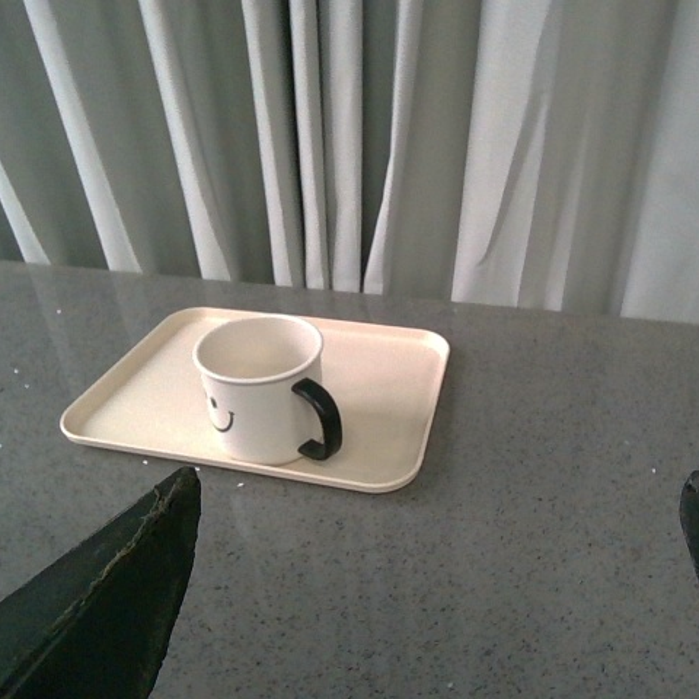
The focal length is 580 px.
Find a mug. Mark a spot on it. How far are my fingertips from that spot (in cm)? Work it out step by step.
Where the fingertips would meet: pixel (439, 486), depth ≈ 10.0 cm
Mug: pixel (268, 404), depth ≈ 40.2 cm
Ahead = object depth - fingertip depth = 40.2 - 10.0 = 30.2 cm
Right of the fingertips ≈ -9.4 cm
Down from the fingertips ≈ 1.1 cm
Distance = √(ahead² + right² + down²) = √(30.2² + (-9.4)² + 1.1²) = 31.6 cm
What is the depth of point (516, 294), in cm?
64.6
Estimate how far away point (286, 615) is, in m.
0.338
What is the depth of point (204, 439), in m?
0.468
